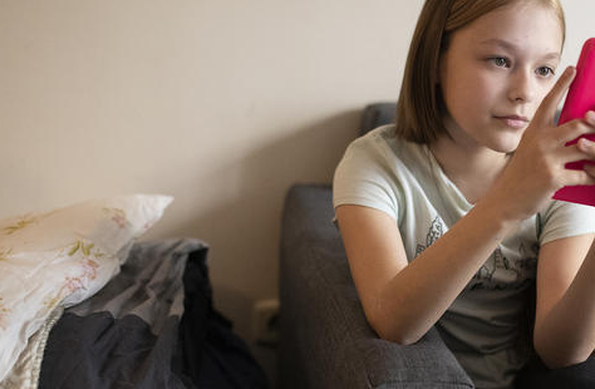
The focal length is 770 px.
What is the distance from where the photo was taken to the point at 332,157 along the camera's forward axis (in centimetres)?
177

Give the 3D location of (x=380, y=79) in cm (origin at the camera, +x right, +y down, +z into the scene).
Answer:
(19, -26, 173)

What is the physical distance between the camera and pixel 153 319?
1.26 meters

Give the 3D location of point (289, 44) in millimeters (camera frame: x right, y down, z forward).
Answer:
(-13, -323, 1717)

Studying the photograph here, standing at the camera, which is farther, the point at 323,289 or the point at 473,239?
the point at 323,289

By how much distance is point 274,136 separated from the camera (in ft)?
5.76

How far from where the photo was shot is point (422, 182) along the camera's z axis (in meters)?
1.12

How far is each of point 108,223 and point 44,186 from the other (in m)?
0.46

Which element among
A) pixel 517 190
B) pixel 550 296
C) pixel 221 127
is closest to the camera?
pixel 517 190

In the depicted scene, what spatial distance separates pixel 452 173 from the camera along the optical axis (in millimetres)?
1117

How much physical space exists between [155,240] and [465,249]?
1037 mm

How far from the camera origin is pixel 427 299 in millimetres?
870

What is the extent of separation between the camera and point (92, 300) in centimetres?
127

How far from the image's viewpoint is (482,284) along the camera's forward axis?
3.62 feet

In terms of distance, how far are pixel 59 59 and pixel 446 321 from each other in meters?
1.03

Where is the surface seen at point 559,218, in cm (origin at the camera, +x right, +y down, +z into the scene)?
(36, 3, 104)

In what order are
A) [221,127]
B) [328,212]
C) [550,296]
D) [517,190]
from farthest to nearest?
[221,127] → [328,212] → [550,296] → [517,190]

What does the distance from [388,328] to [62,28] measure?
3.65 ft

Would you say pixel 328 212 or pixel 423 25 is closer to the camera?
pixel 423 25

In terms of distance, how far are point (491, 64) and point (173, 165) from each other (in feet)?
3.08

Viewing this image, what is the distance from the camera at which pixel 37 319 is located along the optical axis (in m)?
1.06

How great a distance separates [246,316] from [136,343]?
0.73 meters
